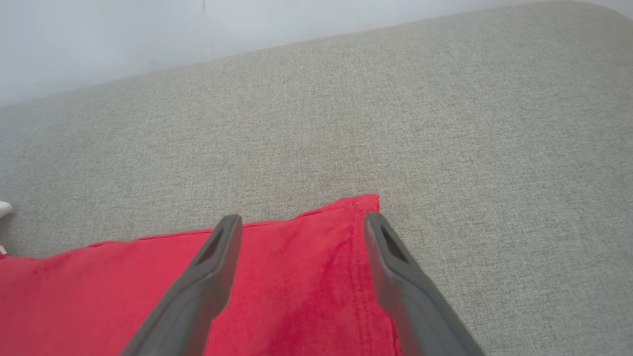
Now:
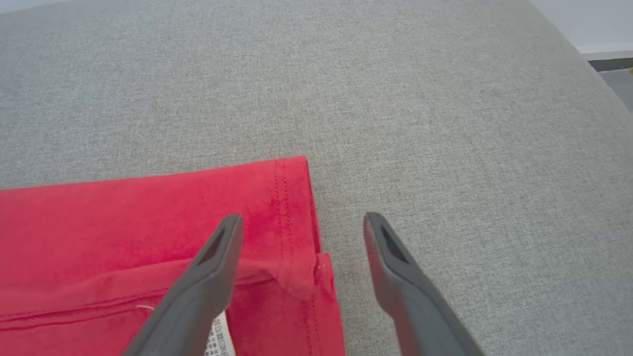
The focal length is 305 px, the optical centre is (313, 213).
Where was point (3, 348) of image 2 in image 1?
out of view
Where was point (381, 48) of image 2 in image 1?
[508, 133]
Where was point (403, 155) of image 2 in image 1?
[553, 281]
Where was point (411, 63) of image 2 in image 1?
[547, 153]
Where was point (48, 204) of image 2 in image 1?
hidden
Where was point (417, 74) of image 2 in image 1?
[556, 168]
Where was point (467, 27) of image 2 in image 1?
[606, 98]
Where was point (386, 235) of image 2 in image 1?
on the gripper
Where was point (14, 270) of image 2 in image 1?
out of view
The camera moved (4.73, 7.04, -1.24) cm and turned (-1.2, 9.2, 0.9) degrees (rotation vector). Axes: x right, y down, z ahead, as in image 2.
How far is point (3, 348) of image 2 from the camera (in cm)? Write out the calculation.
Same point in image 1: out of view, so can't triangulate
Estimated depth: about 14.9 cm
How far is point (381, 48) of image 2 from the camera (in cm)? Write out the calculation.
Same point in image 1: (508, 133)
Lens distortion: small
Without the rotation = (508, 133) rotated by (1.2, -9.2, -0.9) degrees = (445, 131)
Shift in y = 131 - 48 = 83 px
Pixels from centre = 131 - 213 = -82 px
Depth = (focal length * move down - pixels from centre * move ahead) / shift = (305 * 7.04 - (-82) * (-1.24)) / 83 = (2147.2 - 101.68) / 83 = 2045.52 / 83 = 24.6 cm
